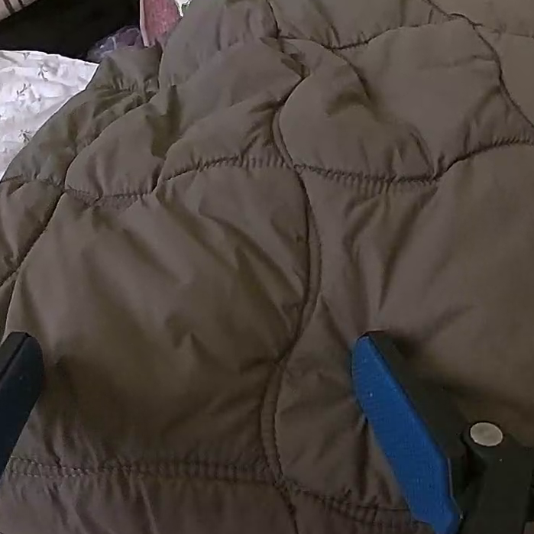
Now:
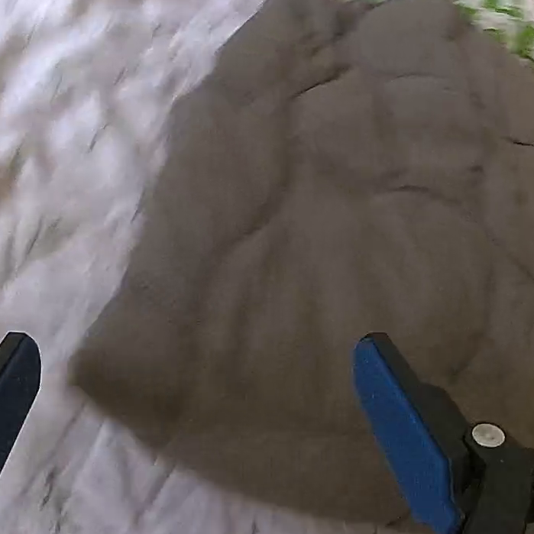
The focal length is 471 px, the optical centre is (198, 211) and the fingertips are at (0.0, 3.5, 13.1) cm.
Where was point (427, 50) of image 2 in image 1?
[218, 24]
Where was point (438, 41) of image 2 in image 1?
[224, 9]
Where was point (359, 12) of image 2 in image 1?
[168, 37]
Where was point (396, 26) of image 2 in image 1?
[193, 24]
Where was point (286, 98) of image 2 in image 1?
[67, 157]
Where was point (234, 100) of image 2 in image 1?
[6, 188]
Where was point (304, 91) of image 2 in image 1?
[93, 139]
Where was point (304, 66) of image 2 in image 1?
[93, 120]
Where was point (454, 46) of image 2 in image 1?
[244, 3]
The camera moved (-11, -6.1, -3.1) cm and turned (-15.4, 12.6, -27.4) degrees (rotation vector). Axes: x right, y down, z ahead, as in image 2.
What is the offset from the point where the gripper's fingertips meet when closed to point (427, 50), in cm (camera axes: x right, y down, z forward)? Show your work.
Same point in image 1: (218, 24)
Lens distortion: too large to triangulate
Depth: about 24.0 cm
Right of the camera: about 13.3 cm
Down from the camera: about -9.4 cm
Offset = (right, down, depth) - fingertips = (13.3, -9.4, 24.0) - (0.0, 3.5, 13.1) = (13.3, -12.9, 10.9) cm
Between the fingers? no
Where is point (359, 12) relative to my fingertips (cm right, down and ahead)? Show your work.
Same point in image 1: (168, 37)
Lens distortion: too large to triangulate
Depth: about 27.3 cm
Right of the camera: about 10.4 cm
Down from the camera: about -12.9 cm
Offset = (right, down, depth) - fingertips = (10.4, -12.9, 27.3) - (0.0, 3.5, 13.1) = (10.4, -16.4, 14.2) cm
Between the fingers? no
